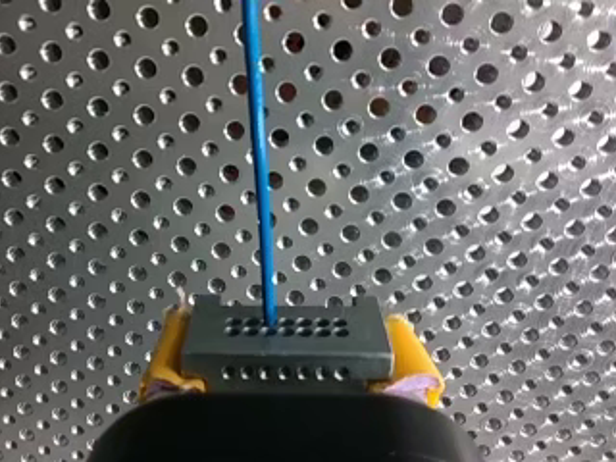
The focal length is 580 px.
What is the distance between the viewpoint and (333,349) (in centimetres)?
11.3

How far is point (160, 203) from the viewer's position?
271 millimetres

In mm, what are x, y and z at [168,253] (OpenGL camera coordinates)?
(-69, -11, -282)

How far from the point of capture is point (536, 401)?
0.321 m

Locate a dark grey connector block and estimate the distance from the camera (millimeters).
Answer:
[287, 341], 115 millimeters

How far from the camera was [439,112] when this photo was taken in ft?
0.829

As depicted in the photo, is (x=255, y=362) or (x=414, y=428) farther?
(x=255, y=362)

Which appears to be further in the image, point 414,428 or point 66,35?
point 66,35

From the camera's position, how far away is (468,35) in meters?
0.240

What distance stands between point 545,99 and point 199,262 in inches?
6.82

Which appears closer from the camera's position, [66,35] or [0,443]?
[66,35]

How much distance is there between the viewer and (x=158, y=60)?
24.4cm

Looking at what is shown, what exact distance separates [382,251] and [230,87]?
104 mm

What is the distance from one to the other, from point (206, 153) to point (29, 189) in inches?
3.41

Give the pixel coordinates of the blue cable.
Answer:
(260, 145)

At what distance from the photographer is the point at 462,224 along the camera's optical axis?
0.900 feet

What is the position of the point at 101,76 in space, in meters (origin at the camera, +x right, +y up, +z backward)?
(-0.088, 0.066, -0.246)

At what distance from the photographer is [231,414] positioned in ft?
0.258

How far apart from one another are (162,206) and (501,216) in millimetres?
158
